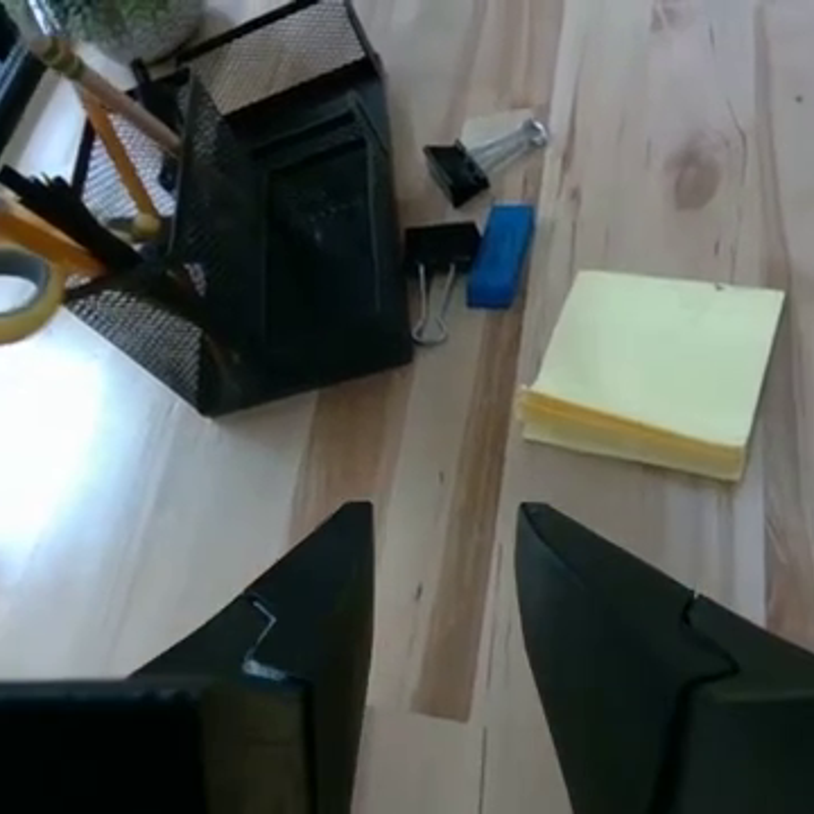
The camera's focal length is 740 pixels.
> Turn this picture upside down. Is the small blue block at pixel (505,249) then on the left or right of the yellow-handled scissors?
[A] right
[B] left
B
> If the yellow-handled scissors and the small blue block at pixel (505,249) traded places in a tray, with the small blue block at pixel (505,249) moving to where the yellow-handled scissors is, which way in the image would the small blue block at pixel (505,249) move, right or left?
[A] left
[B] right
A
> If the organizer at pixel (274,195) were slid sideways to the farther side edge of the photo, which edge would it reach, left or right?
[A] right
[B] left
A
